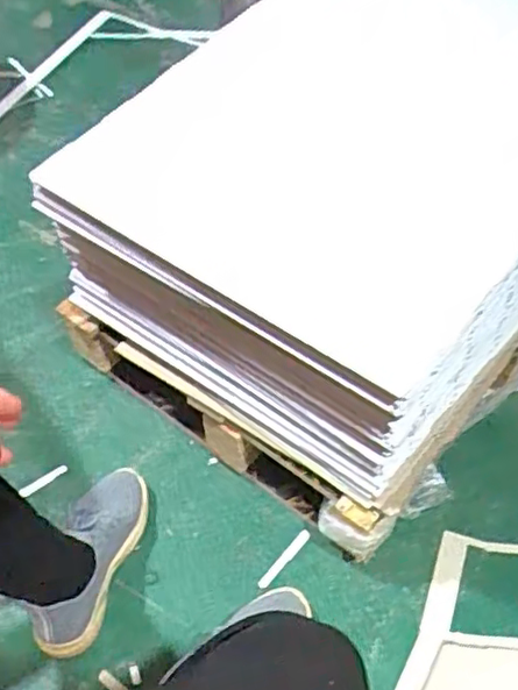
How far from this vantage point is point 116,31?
146.5 cm

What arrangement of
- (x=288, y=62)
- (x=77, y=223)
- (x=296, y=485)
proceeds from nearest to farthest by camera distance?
(x=77, y=223)
(x=296, y=485)
(x=288, y=62)

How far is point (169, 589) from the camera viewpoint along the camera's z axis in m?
0.91

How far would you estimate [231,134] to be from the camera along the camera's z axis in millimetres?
1075

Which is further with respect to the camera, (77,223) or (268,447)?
(268,447)

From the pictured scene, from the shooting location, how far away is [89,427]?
106.0cm

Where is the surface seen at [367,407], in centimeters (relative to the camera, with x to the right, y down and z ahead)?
(10.4, 6.1, 70.5)

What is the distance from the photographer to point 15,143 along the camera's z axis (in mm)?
1412

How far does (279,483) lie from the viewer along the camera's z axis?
0.98 m

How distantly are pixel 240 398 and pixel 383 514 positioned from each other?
8.47 inches

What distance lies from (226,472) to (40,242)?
513mm

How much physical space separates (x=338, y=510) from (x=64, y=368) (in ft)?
1.68

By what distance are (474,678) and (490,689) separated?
0.067 feet

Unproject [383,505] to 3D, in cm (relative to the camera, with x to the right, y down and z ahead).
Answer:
(14.1, 18.1, 81.1)

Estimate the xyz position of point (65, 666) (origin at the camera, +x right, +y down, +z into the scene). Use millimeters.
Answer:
(-234, 387, 853)

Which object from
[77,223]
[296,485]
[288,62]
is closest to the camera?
[77,223]

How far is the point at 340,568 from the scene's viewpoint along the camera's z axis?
914 mm

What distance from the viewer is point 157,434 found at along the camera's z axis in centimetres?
104.3

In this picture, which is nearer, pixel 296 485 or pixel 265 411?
pixel 265 411

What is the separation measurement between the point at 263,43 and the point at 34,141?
587 mm

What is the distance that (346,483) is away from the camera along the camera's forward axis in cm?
82.2

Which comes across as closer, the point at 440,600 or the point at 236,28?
the point at 440,600

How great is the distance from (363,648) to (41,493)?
0.48 metres
